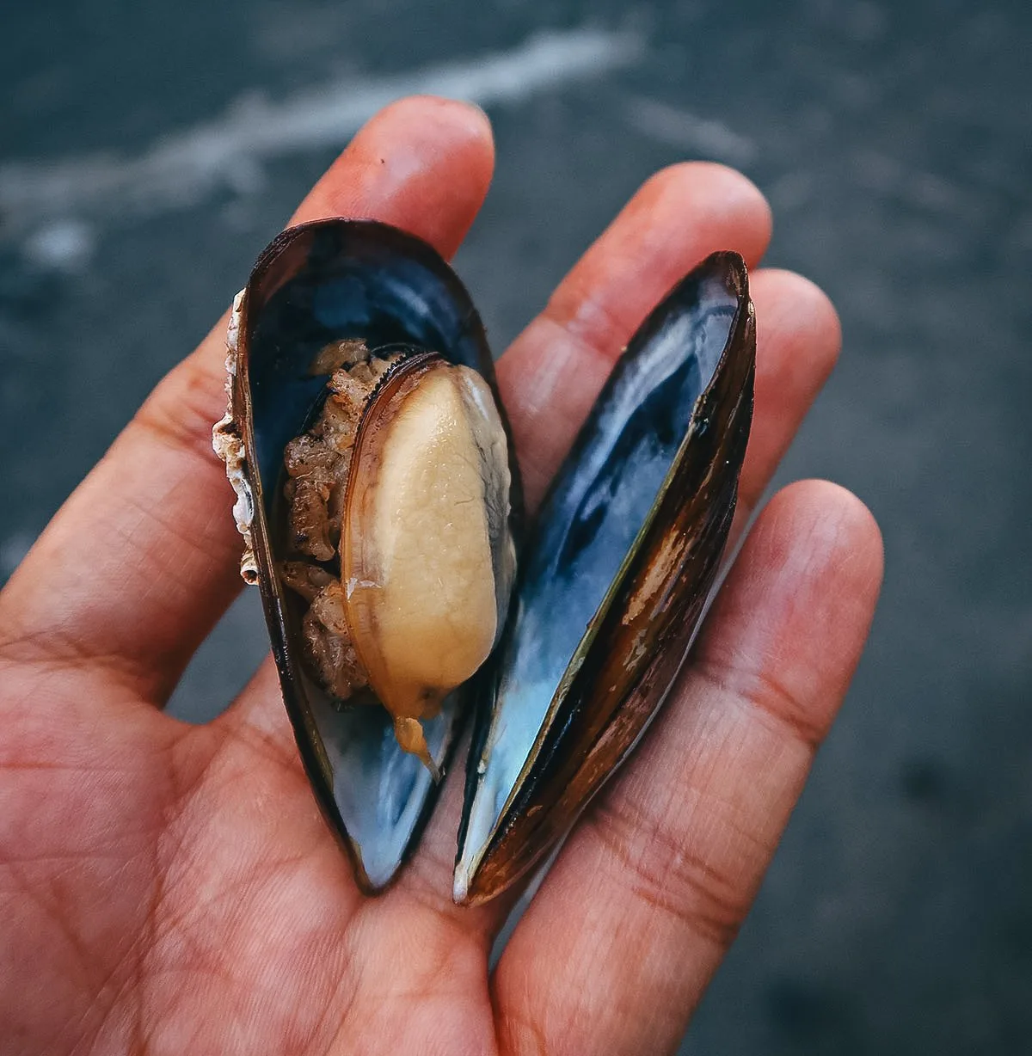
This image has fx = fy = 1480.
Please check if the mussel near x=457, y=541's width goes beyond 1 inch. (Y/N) Y
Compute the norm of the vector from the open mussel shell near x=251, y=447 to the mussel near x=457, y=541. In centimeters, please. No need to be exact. 2 centimeters
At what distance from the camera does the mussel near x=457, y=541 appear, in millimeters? 142 millimeters
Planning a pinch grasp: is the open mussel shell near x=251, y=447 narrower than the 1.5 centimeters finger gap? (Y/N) N
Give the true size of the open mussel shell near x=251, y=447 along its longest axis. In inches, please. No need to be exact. 3 inches
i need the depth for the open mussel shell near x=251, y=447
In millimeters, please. 137 millimeters
